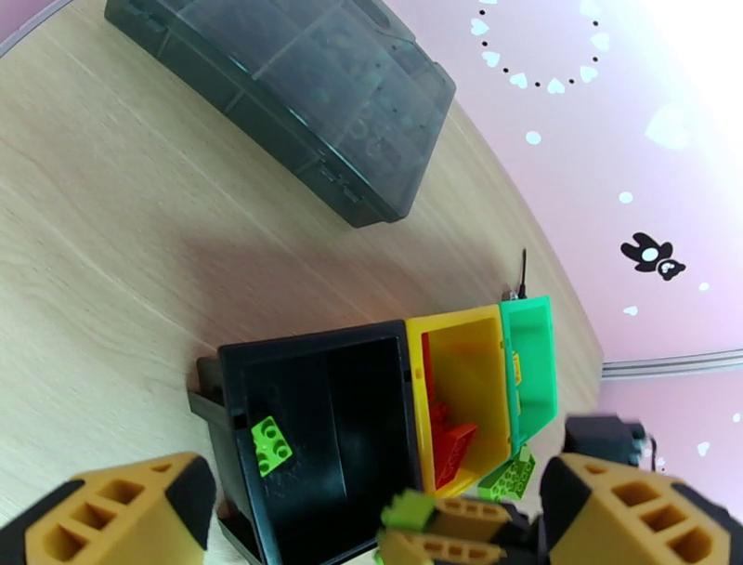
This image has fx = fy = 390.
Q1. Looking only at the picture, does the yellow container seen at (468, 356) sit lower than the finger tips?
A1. no

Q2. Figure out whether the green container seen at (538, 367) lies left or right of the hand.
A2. right

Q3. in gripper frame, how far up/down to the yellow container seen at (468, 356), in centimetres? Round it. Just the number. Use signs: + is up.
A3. -13

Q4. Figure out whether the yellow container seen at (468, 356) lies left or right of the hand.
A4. right

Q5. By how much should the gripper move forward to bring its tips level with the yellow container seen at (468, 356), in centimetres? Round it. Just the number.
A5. 22

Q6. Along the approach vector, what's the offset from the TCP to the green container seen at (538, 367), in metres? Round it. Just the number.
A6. 0.27

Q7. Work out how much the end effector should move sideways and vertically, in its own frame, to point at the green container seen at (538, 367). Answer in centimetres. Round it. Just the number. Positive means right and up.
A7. [18, -18]

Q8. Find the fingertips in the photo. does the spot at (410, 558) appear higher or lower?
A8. lower

